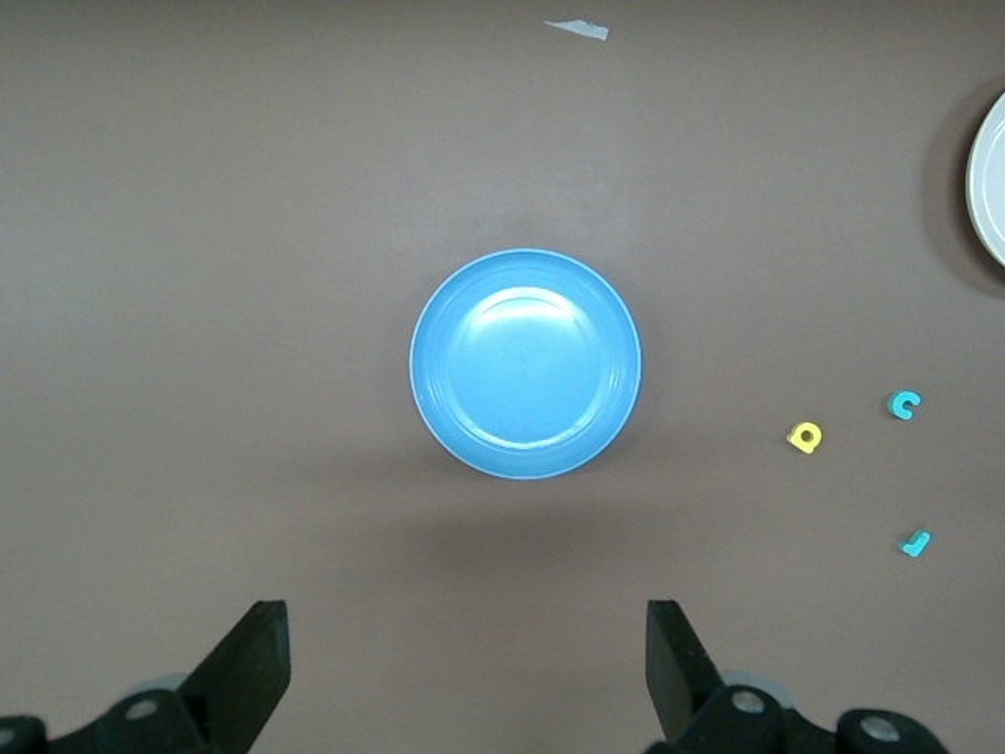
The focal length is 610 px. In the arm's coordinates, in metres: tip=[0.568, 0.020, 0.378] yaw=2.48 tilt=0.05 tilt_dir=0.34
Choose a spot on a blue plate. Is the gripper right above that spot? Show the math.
Blue plate: pixel (526, 387)
Where the gripper would land: (507, 399)
Offset right in the picture ≈ 0.018 m
Offset up in the picture ≈ 0.011 m
Picture right, in the arm's axes = (cos(yaw), sin(yaw)) = (cos(2.48), sin(2.48)) = (-0.789, 0.614)
Picture up, in the arm's axes = (-sin(yaw), cos(yaw)) = (-0.614, -0.789)
Move = offset right × picture right + offset up × picture up = 0.018 × (-0.789, 0.614) + 0.011 × (-0.614, -0.789) = (-0.021, 0.002) m
Target = tip + move = (0.568, 0.020) + (-0.021, 0.002) = (0.547, 0.022) m
Distance to move = √((-0.021)² + 0.002²) = 0.021 m
Lined up (within 0.02 m)? 0.021 ≥ 0.02, so no
